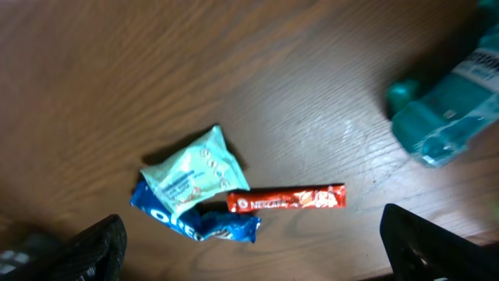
from the fingertips to the bottle, what's the x, y, z offset in millimetres? axes are x right, y up, z backward.
(161, 59, -109)
Estimate the position of the blue Oreo biscuit pack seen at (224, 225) with respect to the gripper's fingertips: three numbers x, y, z in millimetres, camera axes x right, y up, z backward.
(-31, -83, -251)
where's the packet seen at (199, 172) relative to the fingertips? xyz in millimetres, axes x right, y up, z backward
(-57, -6, -213)
